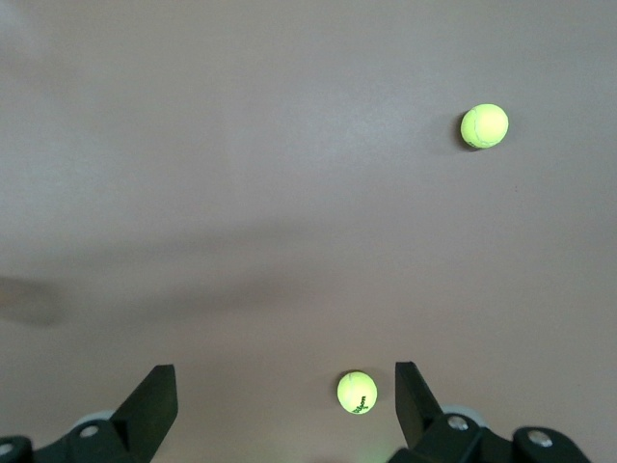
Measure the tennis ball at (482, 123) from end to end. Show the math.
Real span ≈ 6.6 cm
Opposite edges: (469, 110), (500, 141)
Apparent span = sqrt((500 - 469)^2 + (141 - 110)^2) = 44 px
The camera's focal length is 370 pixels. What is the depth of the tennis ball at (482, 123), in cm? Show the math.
Distance = focal length * real span / apparent span = 370 * 6.6 / 44 = 55.5 cm
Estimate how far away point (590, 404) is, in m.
0.697
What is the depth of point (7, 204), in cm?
61.8
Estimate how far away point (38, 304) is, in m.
0.650
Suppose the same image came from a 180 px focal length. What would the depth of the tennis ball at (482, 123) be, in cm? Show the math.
Distance = focal length * real span / apparent span = 180 * 6.6 / 44 = 27.0 cm
